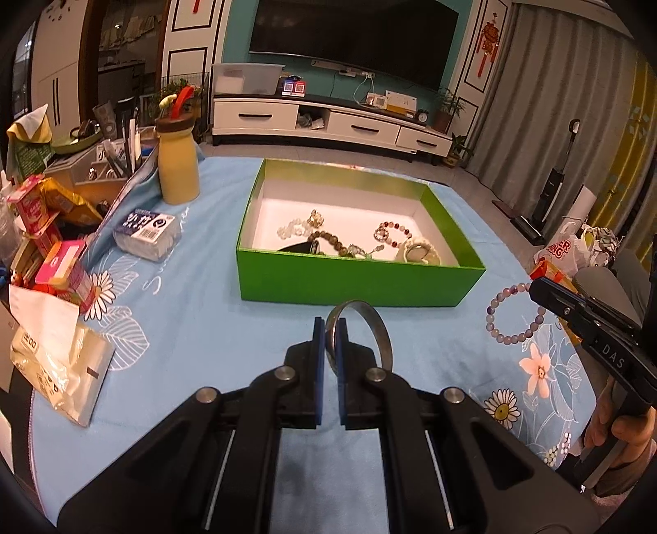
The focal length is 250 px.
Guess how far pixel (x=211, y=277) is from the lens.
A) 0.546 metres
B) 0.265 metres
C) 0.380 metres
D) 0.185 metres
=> B)
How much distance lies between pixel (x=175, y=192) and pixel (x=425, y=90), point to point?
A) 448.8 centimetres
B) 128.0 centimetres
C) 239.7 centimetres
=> C)
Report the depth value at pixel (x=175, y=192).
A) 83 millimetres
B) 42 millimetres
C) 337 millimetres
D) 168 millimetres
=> C)
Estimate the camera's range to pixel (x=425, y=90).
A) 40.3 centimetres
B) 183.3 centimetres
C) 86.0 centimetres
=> B)
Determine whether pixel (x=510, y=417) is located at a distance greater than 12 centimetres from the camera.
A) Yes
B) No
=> A)
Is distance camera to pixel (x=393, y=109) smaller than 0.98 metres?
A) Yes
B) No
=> B)
